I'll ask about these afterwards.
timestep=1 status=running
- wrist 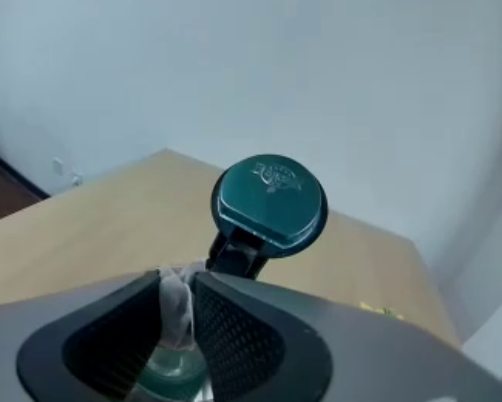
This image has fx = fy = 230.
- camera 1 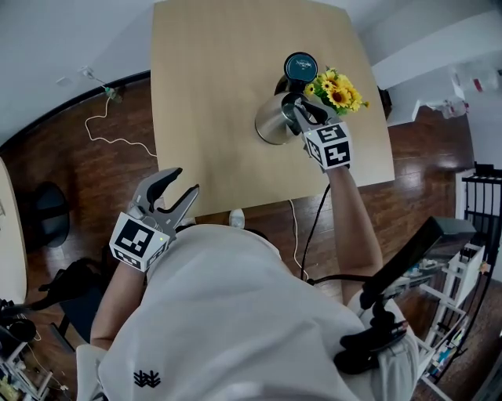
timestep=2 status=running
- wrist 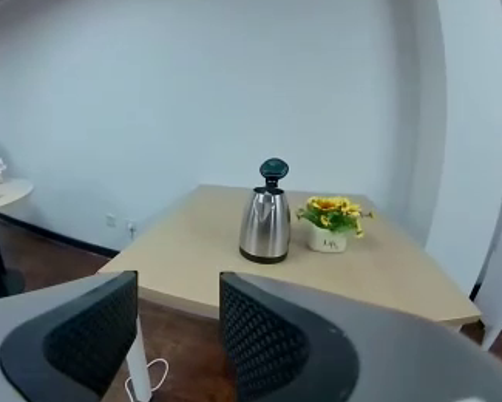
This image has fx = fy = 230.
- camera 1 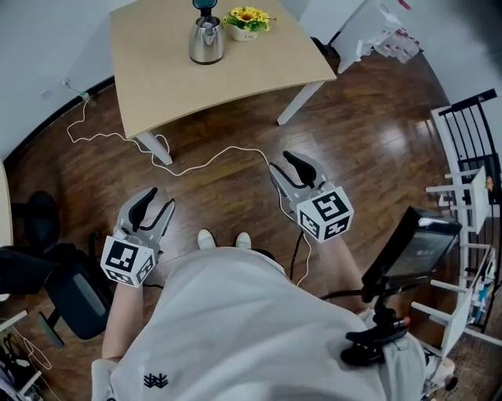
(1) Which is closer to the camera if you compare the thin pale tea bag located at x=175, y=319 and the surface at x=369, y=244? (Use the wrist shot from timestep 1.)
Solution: The thin pale tea bag located at x=175, y=319.
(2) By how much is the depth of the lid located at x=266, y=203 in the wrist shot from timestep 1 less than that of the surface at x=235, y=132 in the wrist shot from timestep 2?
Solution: 119.5 centimeters.
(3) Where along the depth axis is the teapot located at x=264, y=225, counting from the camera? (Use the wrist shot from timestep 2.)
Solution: 67.6 centimeters.
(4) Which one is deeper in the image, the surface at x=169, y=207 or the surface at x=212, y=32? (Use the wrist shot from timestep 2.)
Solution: The surface at x=169, y=207.
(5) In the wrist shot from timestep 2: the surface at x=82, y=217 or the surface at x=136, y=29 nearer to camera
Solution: The surface at x=136, y=29.
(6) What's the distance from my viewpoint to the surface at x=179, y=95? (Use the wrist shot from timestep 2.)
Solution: 131.1 centimeters.
